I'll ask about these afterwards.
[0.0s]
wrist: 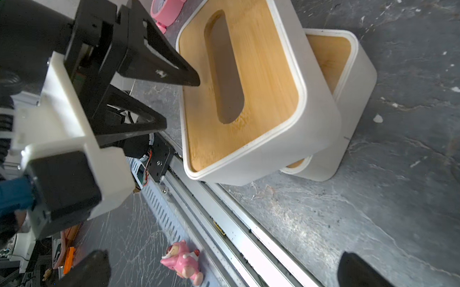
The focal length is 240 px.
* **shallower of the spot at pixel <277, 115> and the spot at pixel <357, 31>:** spot at pixel <277, 115>
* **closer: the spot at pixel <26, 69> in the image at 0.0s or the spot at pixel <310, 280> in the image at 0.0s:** spot at pixel <26, 69> in the image at 0.0s
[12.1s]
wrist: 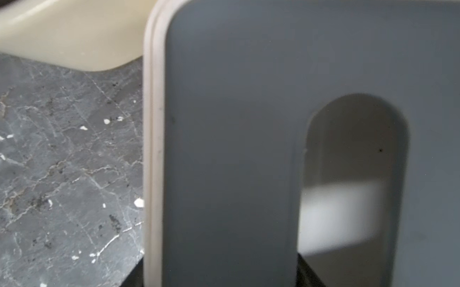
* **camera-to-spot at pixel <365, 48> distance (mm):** 66
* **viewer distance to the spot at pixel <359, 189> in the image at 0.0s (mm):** 218
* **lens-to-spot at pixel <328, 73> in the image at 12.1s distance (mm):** 68
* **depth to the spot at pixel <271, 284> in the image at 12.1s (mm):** 80
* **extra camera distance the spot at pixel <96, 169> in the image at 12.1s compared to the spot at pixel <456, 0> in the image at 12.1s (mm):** 69
